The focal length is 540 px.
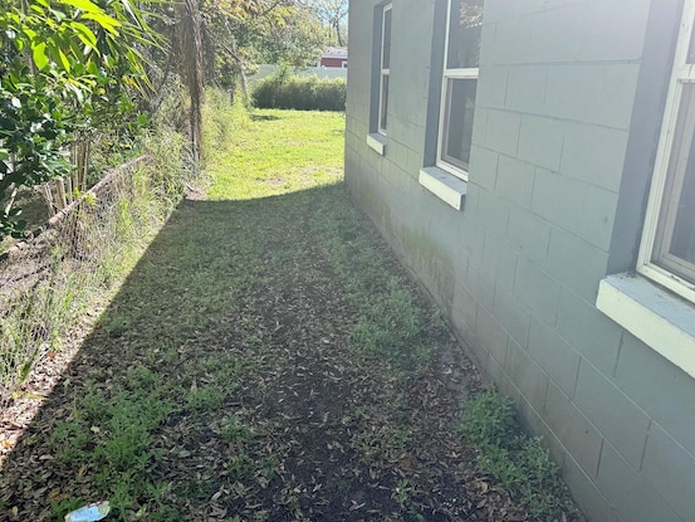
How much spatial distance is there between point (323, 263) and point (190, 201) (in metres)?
3.19

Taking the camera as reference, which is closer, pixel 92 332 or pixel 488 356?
pixel 488 356

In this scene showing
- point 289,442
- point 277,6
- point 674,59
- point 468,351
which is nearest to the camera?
point 674,59

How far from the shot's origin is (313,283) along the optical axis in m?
4.99

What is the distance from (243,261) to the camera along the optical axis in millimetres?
5521

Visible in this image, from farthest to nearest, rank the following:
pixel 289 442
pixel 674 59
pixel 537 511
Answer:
pixel 289 442 > pixel 537 511 > pixel 674 59

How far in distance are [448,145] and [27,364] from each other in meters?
3.31

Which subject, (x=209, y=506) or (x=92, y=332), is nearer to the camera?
(x=209, y=506)

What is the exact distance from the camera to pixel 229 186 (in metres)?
8.97

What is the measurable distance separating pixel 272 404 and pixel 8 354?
1.49m

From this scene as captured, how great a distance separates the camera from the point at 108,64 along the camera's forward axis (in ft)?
7.86

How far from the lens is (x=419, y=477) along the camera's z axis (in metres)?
2.61

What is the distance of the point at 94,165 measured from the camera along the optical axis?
19.7 feet

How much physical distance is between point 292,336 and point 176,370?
0.87 meters

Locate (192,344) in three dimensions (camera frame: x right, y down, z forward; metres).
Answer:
(-1.10, 0.59, 3.85)

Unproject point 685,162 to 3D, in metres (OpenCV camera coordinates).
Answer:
(1.15, -0.33, 1.82)

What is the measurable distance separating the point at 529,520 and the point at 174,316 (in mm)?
2985

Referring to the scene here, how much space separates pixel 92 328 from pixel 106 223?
51.2 inches

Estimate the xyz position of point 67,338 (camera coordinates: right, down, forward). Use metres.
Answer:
(-1.96, 0.55, 3.80)

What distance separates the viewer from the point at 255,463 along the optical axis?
8.86 feet

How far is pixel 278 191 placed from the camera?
8.69 metres

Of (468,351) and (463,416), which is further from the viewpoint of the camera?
(468,351)

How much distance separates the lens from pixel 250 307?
4.46 m
